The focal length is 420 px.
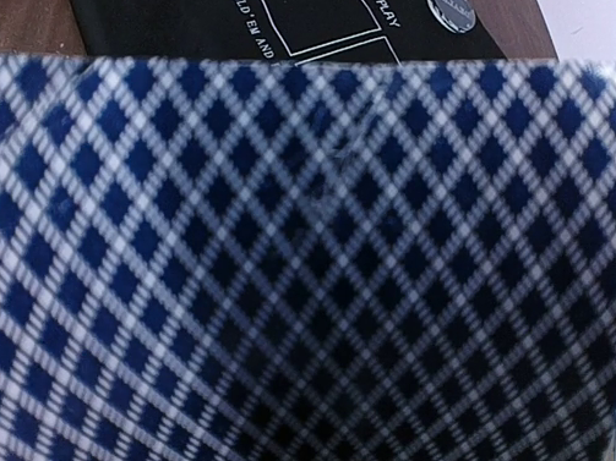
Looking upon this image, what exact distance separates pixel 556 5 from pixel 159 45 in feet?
1.806

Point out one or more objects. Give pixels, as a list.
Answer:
- deck (300, 270)

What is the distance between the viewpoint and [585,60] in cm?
44.2

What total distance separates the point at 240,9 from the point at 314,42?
0.197 feet

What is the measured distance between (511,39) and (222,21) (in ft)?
1.143

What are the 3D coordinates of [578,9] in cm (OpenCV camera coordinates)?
(37.6, -30.9, 43.4)

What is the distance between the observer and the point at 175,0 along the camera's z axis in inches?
9.53

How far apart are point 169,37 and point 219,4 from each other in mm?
47

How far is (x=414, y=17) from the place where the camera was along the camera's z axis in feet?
1.100

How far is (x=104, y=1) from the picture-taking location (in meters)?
0.218

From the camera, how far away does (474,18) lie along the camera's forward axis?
36.9 centimetres

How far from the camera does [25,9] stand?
0.202 meters

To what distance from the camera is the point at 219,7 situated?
0.839 feet

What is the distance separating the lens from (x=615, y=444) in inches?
16.25

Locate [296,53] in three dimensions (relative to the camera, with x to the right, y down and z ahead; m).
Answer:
(-0.009, -0.126, 0.277)
